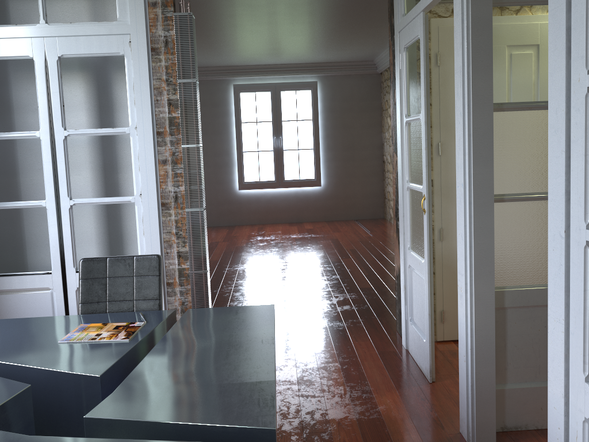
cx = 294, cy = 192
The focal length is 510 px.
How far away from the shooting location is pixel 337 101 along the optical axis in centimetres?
972

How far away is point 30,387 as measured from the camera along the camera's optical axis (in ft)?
5.84

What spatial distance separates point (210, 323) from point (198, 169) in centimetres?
113

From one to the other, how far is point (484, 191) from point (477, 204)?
0.23ft

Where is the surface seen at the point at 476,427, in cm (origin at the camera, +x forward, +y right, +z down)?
(242, 86, 112)

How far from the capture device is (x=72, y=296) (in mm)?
3238

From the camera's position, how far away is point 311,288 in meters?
5.23

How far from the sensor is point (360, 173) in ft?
32.3

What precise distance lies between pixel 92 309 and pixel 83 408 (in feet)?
2.72

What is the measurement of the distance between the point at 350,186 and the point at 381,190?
62cm

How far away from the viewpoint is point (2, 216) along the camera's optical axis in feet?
11.6

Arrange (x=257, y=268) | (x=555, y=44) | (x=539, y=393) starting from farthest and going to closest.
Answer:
(x=257, y=268)
(x=539, y=393)
(x=555, y=44)

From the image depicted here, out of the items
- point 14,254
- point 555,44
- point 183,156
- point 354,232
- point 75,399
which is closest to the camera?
point 555,44

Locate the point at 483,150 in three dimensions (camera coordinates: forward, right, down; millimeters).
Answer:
(2304, 855, -190)

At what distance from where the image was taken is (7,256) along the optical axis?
3550 millimetres

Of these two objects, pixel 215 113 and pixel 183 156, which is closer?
pixel 183 156

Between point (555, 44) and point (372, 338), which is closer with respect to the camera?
point (555, 44)

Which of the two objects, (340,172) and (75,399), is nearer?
(75,399)

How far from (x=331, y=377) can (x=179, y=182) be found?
1.55 metres

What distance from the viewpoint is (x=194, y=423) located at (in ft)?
4.87

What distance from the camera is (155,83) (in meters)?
3.14

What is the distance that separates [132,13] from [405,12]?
171 centimetres

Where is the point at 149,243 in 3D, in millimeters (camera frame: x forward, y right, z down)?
(3217, -917, 323)
